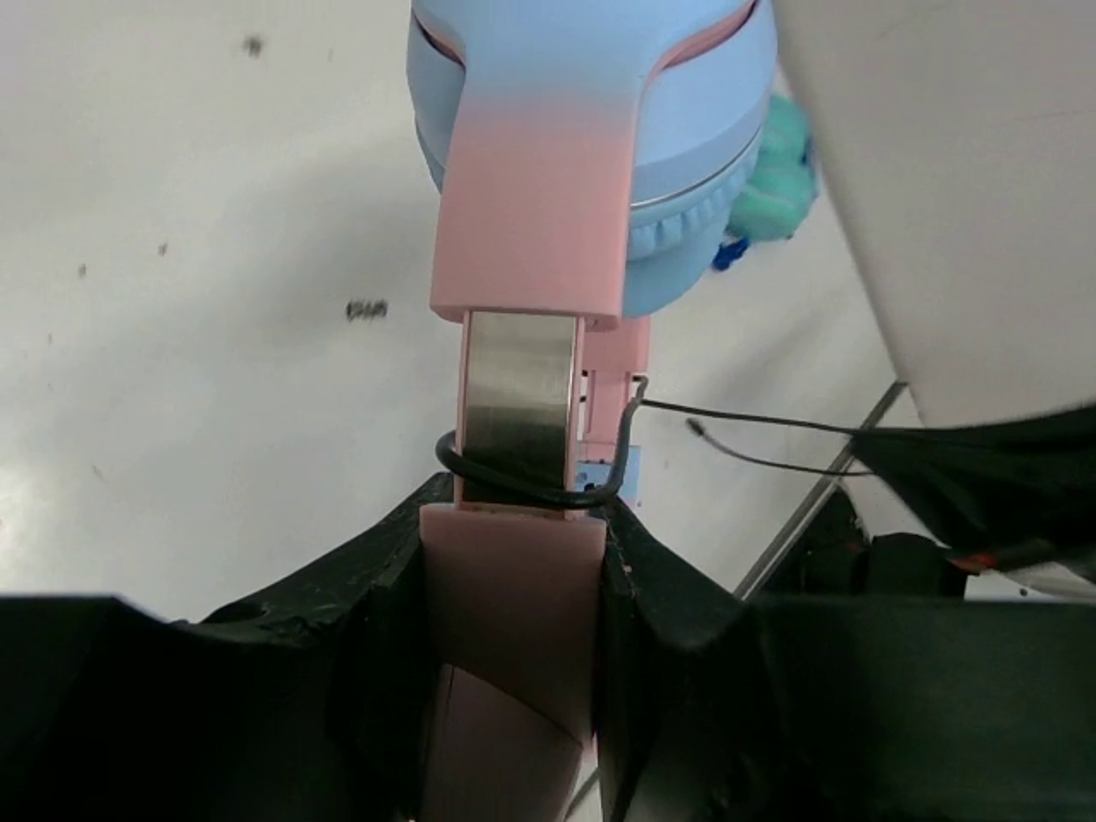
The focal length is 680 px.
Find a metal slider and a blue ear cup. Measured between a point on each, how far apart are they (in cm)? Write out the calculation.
Metal slider: pixel (516, 432), depth ≈ 10.0 cm
Blue ear cup: pixel (706, 107), depth ≈ 11.9 cm
Offset in the image plane ≈ 6.6 cm
Depth offset = 11.9 - 10.0 = 1.9 cm
Distance = √(offset in the image plane² + depth offset²) = √(6.6² + 1.9²) = 6.9 cm
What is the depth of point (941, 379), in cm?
79.6
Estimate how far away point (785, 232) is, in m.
0.621
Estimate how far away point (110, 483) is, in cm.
34.8
